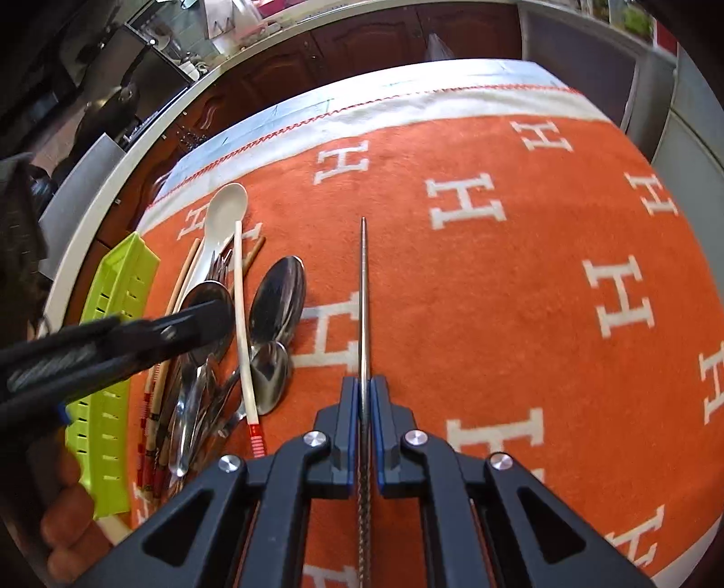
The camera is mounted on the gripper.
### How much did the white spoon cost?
The photo can't show that.

### How far into the scene is the spot at pixel x=297, y=152, counting from the camera? I need it in inches. Use a full sentence.
In camera coordinates, the spot at pixel x=297, y=152 has a depth of 9.2in.

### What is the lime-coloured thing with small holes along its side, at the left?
Basket

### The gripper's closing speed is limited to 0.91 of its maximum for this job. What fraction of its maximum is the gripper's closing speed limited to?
The closing speed is limited to 0.91 of its maximum.

### Camera-to-spot at pixel x=253, y=217 range? I need it in inches. Use a full sentence.
From where the picture was taken, the spot at pixel x=253, y=217 is about 8.3in away.

### Is the spot at pixel x=507, y=415 or the metal chopstick near x=364, y=294 the nearer one? Use a full sentence.
Between the metal chopstick near x=364, y=294 and the spot at pixel x=507, y=415, the nearer to the camera turns out to be the spot at pixel x=507, y=415.

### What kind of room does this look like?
It looks like a kitchen, with cabinets and a counter in the background.

